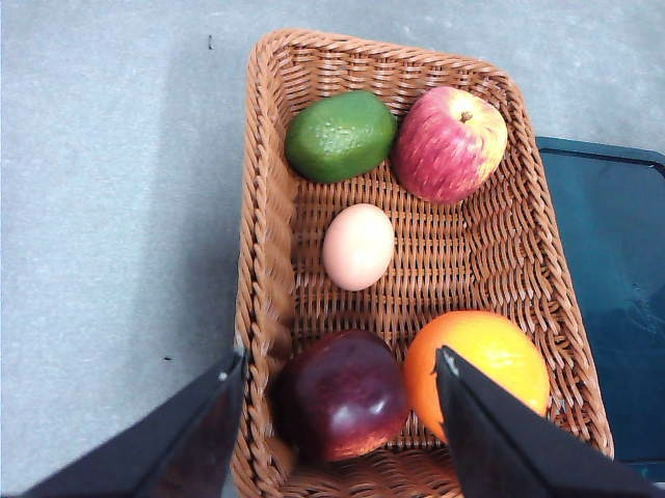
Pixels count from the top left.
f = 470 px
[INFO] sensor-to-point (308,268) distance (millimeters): 309
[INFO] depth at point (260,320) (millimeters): 234
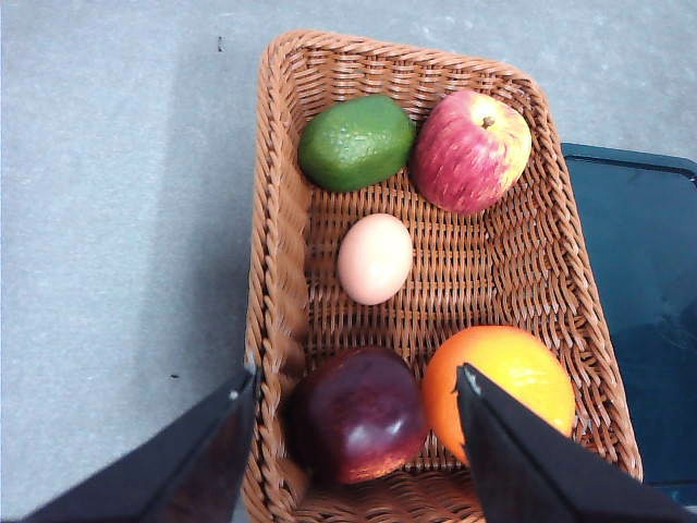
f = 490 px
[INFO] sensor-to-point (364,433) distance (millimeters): 222
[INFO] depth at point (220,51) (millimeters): 382
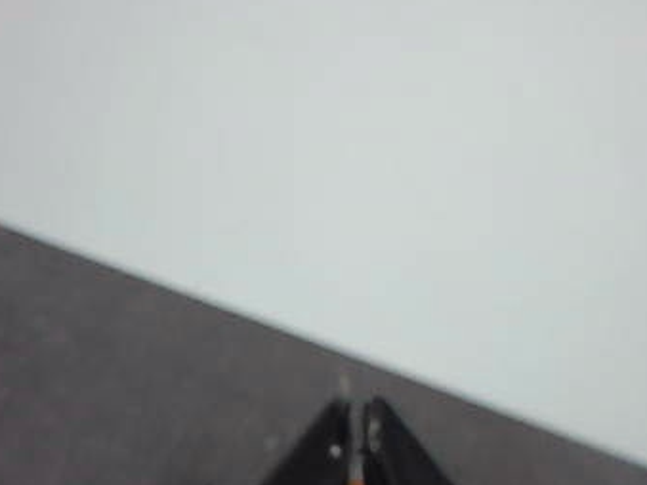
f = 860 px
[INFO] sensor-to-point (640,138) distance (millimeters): 725
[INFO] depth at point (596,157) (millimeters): 733
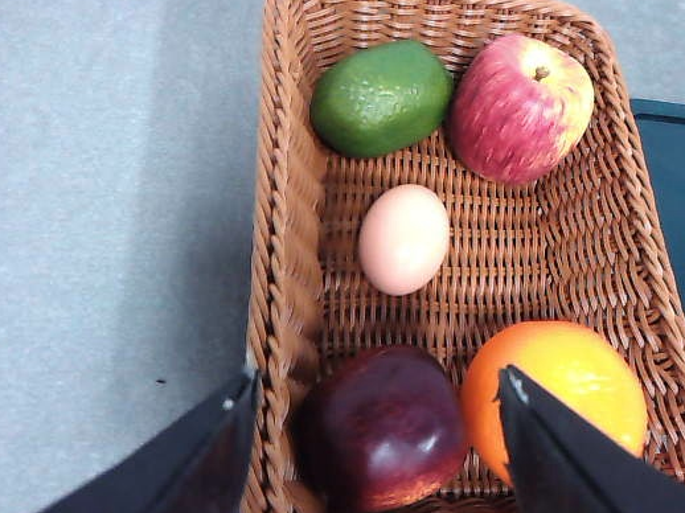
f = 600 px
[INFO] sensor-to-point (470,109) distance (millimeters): 304
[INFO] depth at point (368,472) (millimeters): 224
